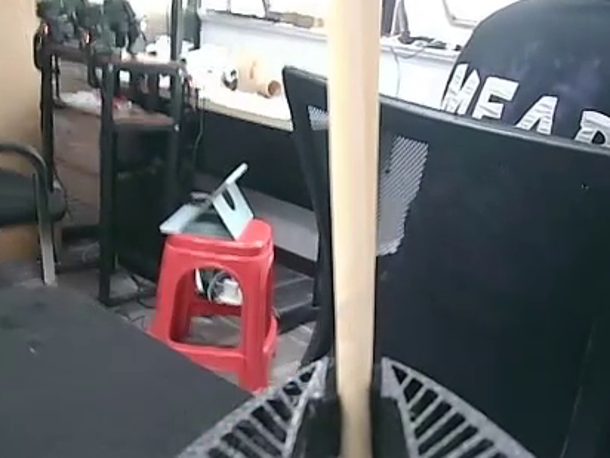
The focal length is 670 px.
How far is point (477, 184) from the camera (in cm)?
59.2
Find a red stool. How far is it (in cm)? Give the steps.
Position in the image: (245, 257)
Edges: (158, 291), (271, 307)
Apparent size = sqrt((271 - 158)^2 + (307 - 291)^2) = 114 px
True size: about 21.7 cm
Distance from the camera = focal length * true size / apparent size = 670 * 21.7 / 114 = 127.5 cm
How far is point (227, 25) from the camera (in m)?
1.77
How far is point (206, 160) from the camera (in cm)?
162.3
